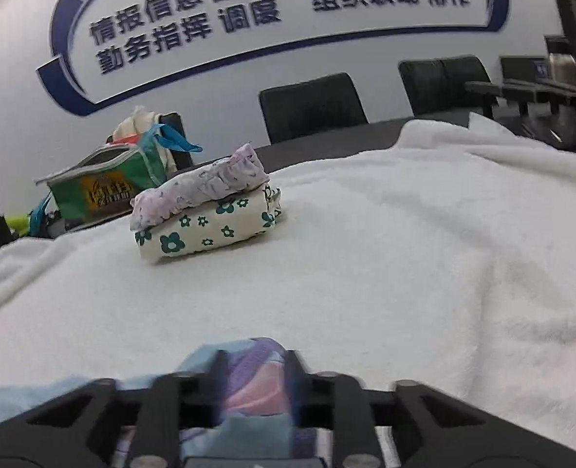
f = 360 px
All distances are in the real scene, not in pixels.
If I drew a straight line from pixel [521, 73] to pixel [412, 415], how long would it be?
Around 306.0cm, point to point.
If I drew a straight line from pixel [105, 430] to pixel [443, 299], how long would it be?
Around 24.3cm, point to point.
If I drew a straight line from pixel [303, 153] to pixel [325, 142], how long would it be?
Around 10.8cm, point to point.
